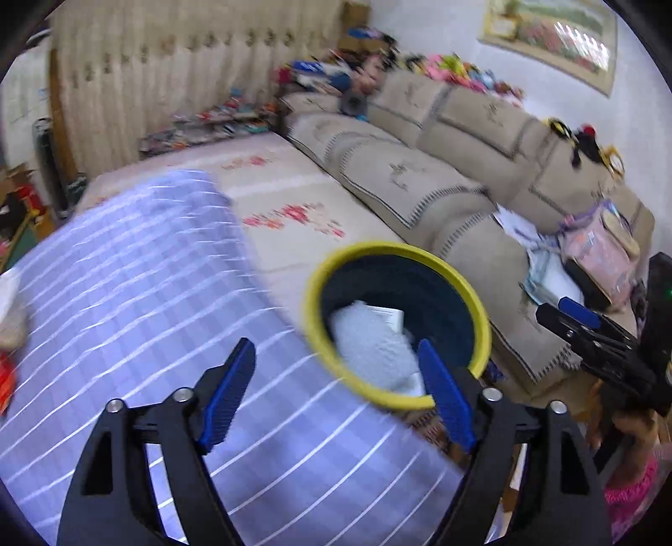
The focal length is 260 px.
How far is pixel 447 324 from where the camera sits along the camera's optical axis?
360mm

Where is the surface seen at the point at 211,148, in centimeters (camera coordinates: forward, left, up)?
(169.9, 96.3, 102.2)

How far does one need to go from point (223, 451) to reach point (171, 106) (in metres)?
2.727

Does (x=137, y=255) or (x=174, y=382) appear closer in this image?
(x=174, y=382)

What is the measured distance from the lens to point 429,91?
4.369 feet

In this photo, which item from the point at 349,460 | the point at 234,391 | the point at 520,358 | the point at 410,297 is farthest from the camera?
the point at 520,358

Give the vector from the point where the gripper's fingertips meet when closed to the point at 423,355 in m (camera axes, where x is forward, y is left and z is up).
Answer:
(-0.027, -0.039, 0.001)

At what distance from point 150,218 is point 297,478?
294mm

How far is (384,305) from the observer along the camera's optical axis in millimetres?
406

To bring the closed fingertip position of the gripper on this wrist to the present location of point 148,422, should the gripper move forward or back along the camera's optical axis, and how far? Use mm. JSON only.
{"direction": "back", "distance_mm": 75}

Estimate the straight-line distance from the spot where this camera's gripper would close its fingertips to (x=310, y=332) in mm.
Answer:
118

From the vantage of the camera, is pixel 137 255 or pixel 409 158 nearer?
pixel 137 255

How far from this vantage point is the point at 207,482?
0.125 feet

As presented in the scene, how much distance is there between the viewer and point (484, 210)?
3.201 ft

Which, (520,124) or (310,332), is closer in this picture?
(310,332)

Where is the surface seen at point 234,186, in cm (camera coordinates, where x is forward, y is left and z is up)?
(130.5, 55.2, 50.9)

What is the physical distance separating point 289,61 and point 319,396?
112.71 inches

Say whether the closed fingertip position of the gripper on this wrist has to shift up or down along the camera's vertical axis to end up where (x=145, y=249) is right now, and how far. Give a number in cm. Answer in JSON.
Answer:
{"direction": "up", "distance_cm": 6.4}

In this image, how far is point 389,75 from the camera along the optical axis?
5.067 feet

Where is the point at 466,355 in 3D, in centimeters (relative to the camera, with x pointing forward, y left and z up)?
(29.5, -17.4, -10.2)

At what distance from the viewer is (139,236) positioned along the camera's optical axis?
0.222m

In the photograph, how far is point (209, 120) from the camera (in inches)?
69.14

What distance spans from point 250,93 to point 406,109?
1565 mm

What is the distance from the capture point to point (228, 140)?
6.015ft

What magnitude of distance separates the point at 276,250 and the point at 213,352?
0.845 meters

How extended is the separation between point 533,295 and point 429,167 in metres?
0.756

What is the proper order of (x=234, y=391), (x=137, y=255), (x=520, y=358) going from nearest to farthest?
(x=234, y=391) → (x=137, y=255) → (x=520, y=358)
